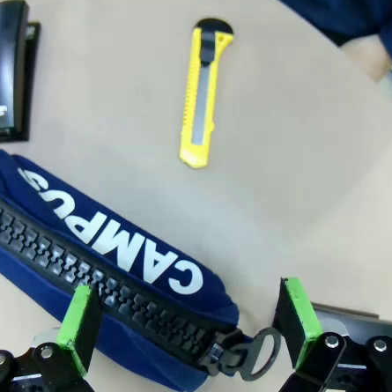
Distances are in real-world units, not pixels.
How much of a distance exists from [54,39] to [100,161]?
0.418ft

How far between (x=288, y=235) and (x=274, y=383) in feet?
0.43

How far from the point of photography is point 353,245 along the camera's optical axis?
278 mm

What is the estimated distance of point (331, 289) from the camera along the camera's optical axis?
10.52 inches

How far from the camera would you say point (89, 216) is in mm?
222

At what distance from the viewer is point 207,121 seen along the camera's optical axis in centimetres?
26.0

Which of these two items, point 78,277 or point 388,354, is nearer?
point 388,354

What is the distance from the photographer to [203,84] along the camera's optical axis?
263mm

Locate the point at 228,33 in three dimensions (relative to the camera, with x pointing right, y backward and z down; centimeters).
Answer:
(3.2, -27.3, -15.1)

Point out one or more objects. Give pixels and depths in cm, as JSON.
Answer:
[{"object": "stapler", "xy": [6, 70], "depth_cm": 19.7}, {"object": "knife", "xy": [206, 91], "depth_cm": 26.2}, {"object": "navy pouch", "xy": [90, 255], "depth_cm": 16.5}]

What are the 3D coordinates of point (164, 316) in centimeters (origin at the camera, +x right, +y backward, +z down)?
(-1.7, -16.8, 6.6)

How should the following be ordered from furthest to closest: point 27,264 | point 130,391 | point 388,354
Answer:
point 130,391 > point 27,264 > point 388,354

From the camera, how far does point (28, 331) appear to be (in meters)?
0.21

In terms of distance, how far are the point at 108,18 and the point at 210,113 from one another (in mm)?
133

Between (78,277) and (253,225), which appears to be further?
(253,225)

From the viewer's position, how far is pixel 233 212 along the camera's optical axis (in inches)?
10.17

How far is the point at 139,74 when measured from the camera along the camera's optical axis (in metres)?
0.26

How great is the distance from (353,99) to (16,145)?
325 mm
